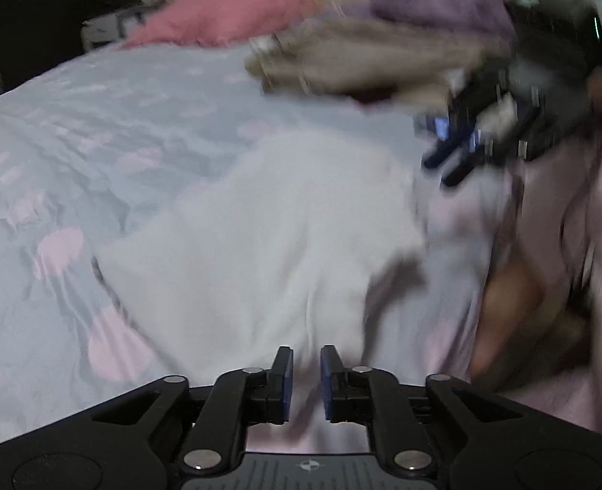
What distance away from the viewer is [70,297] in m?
0.28

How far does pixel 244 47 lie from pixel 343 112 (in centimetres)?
58.5

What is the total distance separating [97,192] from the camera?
39.4 cm

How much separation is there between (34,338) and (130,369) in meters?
0.11

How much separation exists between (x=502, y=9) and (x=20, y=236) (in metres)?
1.11

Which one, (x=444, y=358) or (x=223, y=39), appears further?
(x=223, y=39)

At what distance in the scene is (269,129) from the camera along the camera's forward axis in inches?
19.83

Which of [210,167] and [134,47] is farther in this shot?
[134,47]

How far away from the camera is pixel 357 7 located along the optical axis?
0.97 metres

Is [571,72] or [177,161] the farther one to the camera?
[177,161]

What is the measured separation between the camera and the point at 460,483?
4.8cm

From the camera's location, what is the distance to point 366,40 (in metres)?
0.61

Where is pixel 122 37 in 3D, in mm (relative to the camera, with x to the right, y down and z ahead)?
(-950, -1120, 1512)

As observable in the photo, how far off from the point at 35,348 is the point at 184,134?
365mm

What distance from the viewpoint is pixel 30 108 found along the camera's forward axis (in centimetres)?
74.6

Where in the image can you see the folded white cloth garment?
(269, 242)

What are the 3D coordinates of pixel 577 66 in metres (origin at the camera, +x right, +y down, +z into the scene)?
(0.195, -0.133, 0.176)

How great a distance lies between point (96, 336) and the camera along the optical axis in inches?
9.76
